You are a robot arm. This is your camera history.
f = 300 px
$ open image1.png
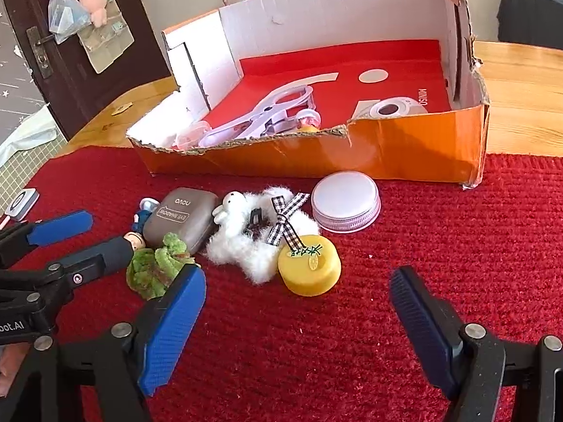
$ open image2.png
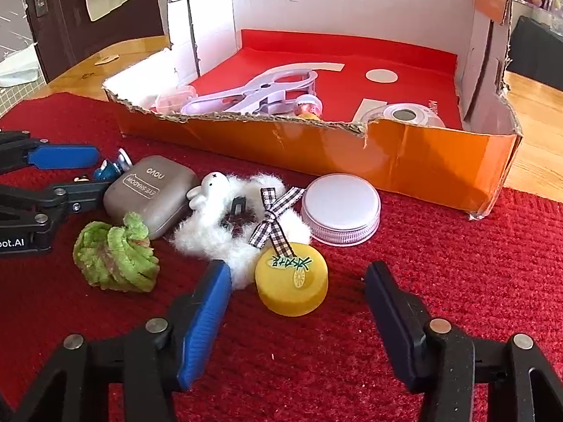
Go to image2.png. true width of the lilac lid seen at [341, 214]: 37 millimetres
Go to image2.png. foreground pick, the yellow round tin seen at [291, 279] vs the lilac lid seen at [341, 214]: The yellow round tin
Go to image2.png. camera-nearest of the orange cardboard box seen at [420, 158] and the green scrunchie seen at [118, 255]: The green scrunchie
